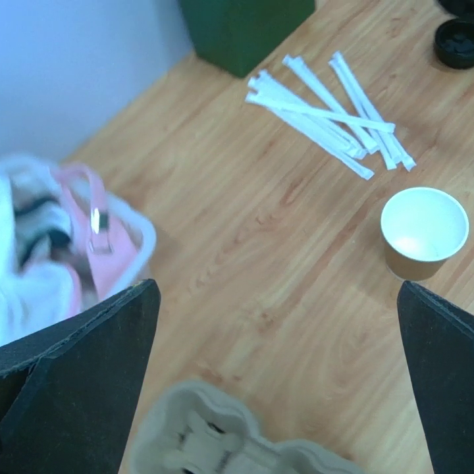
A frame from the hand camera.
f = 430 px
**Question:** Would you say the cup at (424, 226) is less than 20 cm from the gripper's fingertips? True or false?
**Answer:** false

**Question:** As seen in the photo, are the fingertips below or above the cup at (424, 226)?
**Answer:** below

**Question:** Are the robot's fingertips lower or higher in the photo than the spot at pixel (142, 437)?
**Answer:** higher

